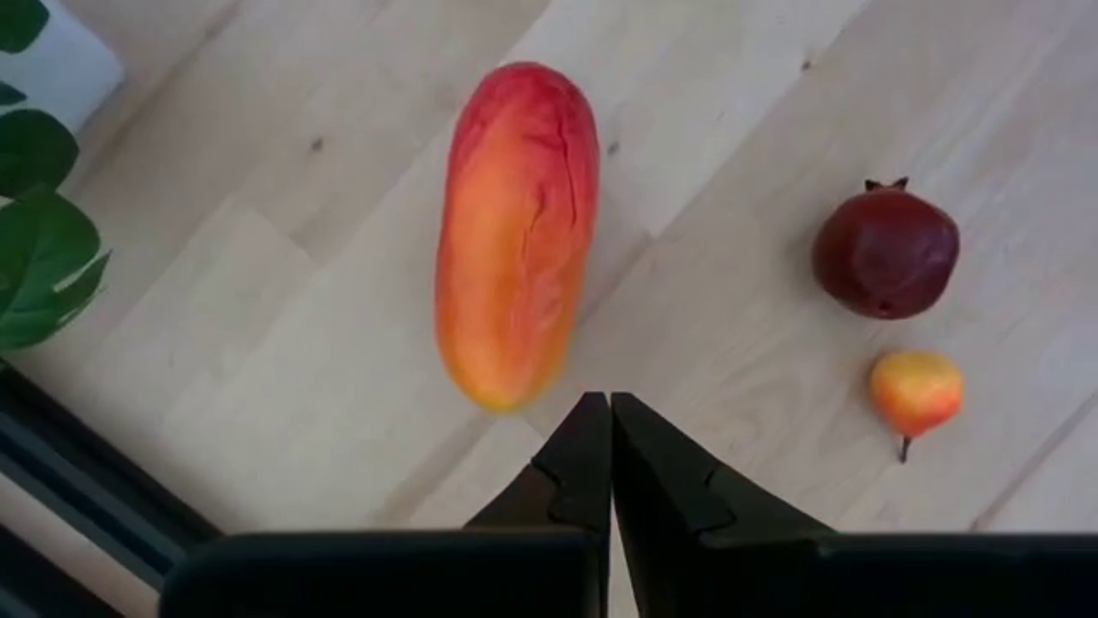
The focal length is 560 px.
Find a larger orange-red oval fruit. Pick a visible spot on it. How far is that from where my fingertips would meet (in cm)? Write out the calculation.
Where the fingertips would meet: at (604, 411), depth ≈ 11.0 cm
Larger orange-red oval fruit: at (524, 148), depth ≈ 17.2 cm
Ahead = object depth − fingertip depth = 17.2 − 11.0 = 6.2 cm
Right of the fingertips ≈ -1.9 cm
Down from the fingertips ≈ -7.0 cm
Distance = √(ahead² + right² + down²) = √(6.2² + (-1.9)² + (-7.0)²) = 9.5 cm
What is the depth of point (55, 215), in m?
0.15
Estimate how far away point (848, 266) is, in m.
0.20
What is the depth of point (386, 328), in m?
0.23
